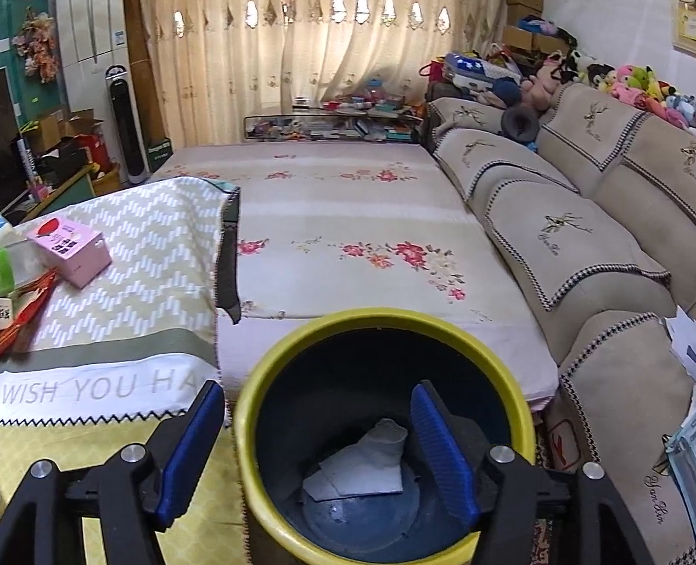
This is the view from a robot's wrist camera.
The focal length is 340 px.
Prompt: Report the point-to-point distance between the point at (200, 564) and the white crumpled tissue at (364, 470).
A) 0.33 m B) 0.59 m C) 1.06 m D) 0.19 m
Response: A) 0.33 m

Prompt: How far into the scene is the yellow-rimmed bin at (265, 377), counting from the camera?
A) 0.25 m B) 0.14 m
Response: A) 0.25 m

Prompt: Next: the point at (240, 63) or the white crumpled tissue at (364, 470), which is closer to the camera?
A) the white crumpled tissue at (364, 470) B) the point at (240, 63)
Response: A) the white crumpled tissue at (364, 470)

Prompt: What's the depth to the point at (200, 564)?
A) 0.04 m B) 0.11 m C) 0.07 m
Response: B) 0.11 m

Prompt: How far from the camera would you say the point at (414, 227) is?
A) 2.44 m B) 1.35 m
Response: B) 1.35 m

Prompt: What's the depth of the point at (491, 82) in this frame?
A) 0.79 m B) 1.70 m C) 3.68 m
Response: B) 1.70 m

